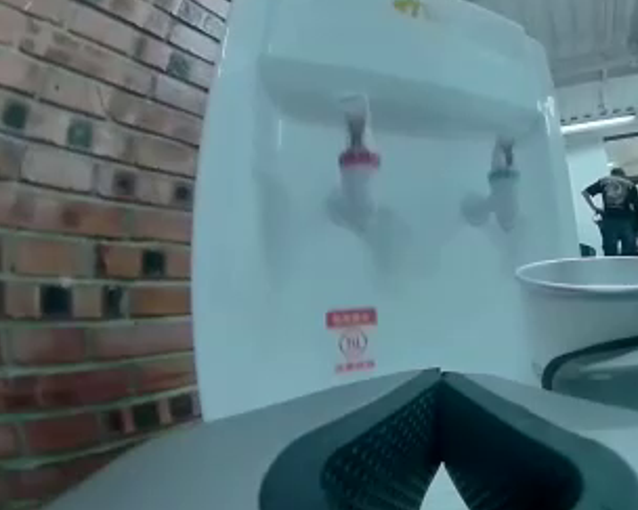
Query: With the spot at pixel 416,435 as zero, what's the depth of the spot at pixel 624,137? Tell me briefly.
Result: 305.9cm more distance.
Query: If I drew a straight line from the spot at pixel 286,103 to the spot at pixel 471,305, how long would it be? Tell me briefly.
Result: roughly 20.0cm
Query: how far the spot at pixel 504,372 from the spot at pixel 416,435
Tell me briefly.
Result: Around 18.3cm.
Query: depth of the spot at pixel 471,305
Tell me briefly.
Result: 22.5cm from the camera.
Query: How far is the spot at pixel 504,372 from me, looking through this camera? Tell me briefly.
Result: Approximately 22.4cm.
Query: How far back from the lens is the spot at pixel 273,175? Tell me briefly.
Result: About 20.9cm from the camera.
Query: What distance separates the spot at pixel 286,103 from the camera? Tell me briefly.
Result: Maybe 20.8cm.
